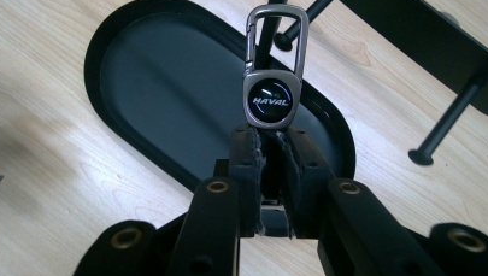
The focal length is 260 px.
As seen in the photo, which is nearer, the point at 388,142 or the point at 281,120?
the point at 281,120

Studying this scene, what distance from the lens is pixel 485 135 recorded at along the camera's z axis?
301 millimetres

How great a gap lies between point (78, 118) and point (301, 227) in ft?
0.936

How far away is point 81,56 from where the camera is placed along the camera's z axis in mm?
287

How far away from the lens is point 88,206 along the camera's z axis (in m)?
0.274

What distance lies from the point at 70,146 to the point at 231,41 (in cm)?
20.6

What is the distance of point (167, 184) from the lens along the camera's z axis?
279 mm

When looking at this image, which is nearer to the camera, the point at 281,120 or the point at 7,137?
the point at 281,120

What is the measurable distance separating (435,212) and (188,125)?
292 millimetres

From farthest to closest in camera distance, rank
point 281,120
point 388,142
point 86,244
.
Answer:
point 388,142 > point 86,244 > point 281,120

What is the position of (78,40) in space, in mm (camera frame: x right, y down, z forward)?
(-183, -108, 288)

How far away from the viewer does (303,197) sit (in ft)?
0.246

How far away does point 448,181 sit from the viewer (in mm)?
294

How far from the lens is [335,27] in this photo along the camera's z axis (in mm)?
304

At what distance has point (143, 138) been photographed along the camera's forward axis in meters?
0.281

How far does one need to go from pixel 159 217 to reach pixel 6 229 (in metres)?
0.154

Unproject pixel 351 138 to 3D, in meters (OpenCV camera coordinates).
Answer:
(0.107, 0.001, 0.259)

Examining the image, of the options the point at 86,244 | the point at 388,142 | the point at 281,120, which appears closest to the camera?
the point at 281,120

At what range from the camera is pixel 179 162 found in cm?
28.1

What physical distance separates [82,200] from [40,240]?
0.185ft

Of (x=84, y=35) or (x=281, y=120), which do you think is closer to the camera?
(x=281, y=120)

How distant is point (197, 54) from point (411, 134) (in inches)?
10.22

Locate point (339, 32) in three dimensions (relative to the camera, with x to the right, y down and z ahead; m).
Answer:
(0.112, -0.123, 0.304)
